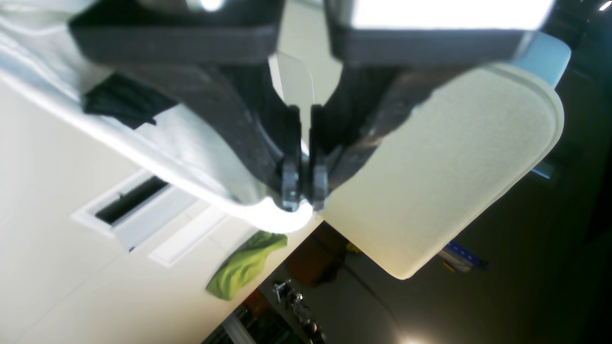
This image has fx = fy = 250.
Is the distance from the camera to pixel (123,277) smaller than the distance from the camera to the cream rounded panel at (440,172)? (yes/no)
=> No.
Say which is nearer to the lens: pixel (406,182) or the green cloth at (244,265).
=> Pixel (406,182).
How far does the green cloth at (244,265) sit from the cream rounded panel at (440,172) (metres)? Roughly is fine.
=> Around 0.66 m.
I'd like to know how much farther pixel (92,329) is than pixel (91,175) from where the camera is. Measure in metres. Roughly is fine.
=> Around 0.16 m.
